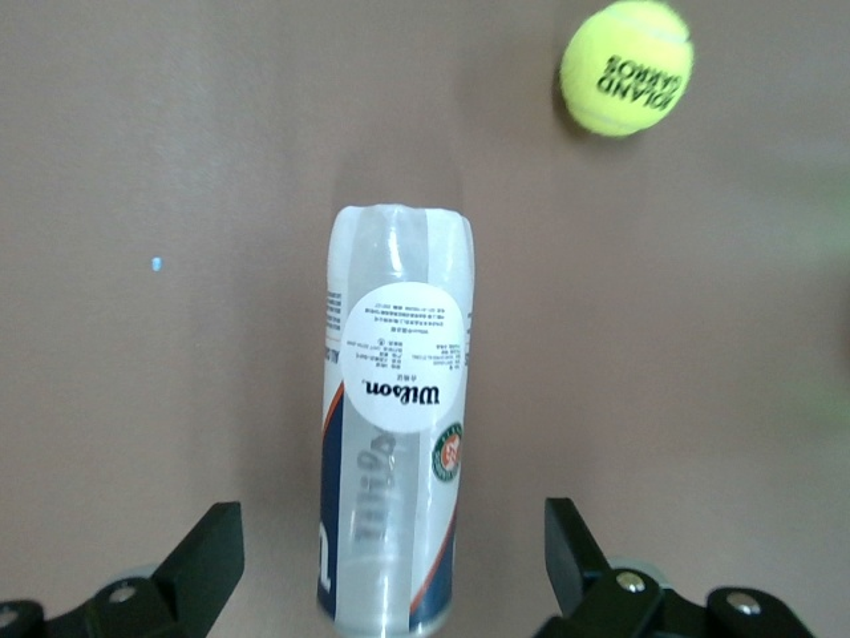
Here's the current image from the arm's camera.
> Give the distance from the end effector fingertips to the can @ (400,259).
roughly 11.1 cm
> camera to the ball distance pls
roughly 26.0 cm
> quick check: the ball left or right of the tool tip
right
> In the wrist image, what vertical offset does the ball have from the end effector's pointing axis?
17.9 cm up
